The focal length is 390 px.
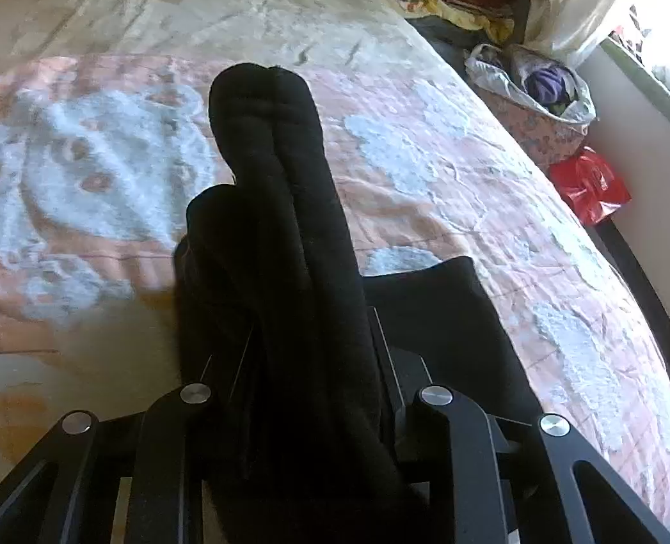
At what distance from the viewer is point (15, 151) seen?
0.265m

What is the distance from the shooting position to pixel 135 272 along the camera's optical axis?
10.05 inches

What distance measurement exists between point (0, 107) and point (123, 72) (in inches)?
6.35

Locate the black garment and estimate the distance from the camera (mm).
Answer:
[276, 203], 104 mm

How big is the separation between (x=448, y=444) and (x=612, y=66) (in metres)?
1.880

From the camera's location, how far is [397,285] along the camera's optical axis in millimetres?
311

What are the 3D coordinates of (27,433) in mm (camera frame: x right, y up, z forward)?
(-179, -104, 168)

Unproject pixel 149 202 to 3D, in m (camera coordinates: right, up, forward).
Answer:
(-0.151, 0.054, 0.293)

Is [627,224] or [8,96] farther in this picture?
[627,224]

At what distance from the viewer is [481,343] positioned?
0.944ft

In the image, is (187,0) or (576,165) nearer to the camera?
(187,0)

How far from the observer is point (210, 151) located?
1.140ft

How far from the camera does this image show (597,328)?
0.382 meters

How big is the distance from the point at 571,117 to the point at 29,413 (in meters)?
1.596

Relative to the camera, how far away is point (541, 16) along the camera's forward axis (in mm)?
1279

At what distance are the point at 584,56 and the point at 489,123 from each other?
1.195m

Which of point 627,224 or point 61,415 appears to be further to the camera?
point 627,224

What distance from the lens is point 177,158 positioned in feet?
1.078
